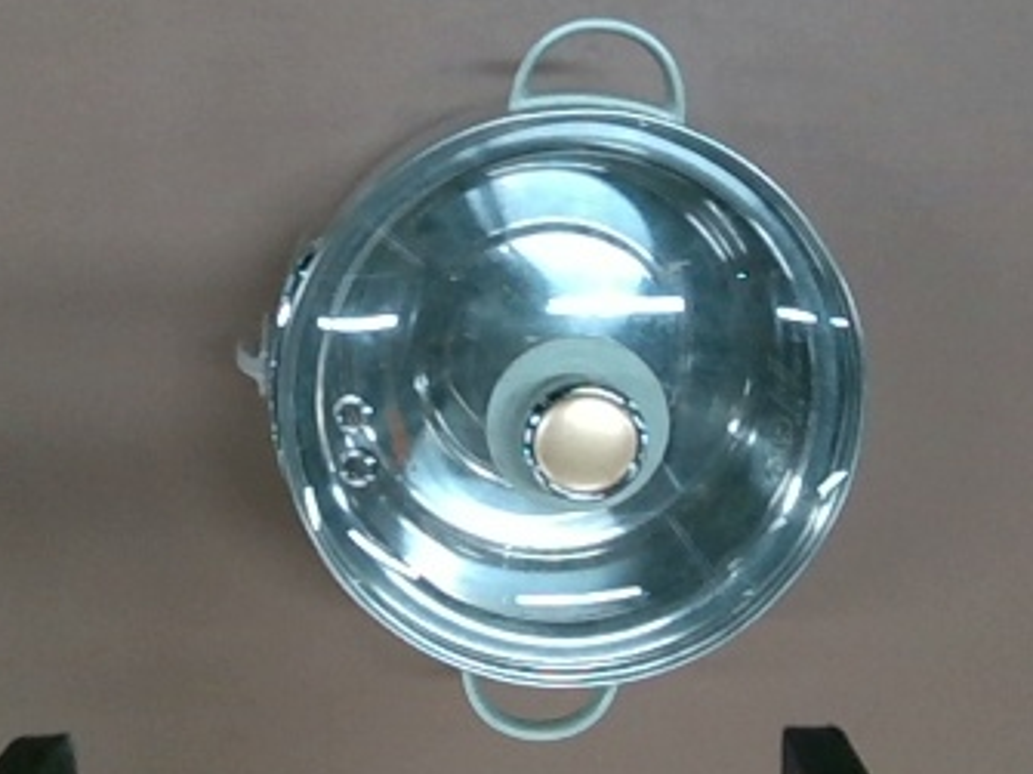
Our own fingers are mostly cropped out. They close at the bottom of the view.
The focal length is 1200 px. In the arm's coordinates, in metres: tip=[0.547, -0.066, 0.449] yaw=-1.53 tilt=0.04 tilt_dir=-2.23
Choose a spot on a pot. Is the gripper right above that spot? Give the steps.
Pot: pixel (559, 371)
Going straight down, the gripper lands at: (456, 322)
Gap right in the image ≈ 0.039 m
Gap up in the image ≈ -0.001 m
Image right, in the arm's axes = (cos(yaw), sin(yaw)) = (cos(-1.53), sin(-1.53)) = (0.041, -0.999)
Image up, in the arm's axes = (-sin(yaw), cos(yaw)) = (0.999, 0.041)
Move = gap right × image right + gap up × image up = 0.039 × (0.041, -0.999) + (-0.001) × (0.999, 0.041) = (0.001, -0.039) m
Goal = tip + move = (0.547, -0.066) + (0.001, -0.039) = (0.548, -0.105) m
Distance to move = √(0.001² + (-0.039)²) = 0.039 m
Lined up (within 0.02 m)? 0.039 ≥ 0.02, so no
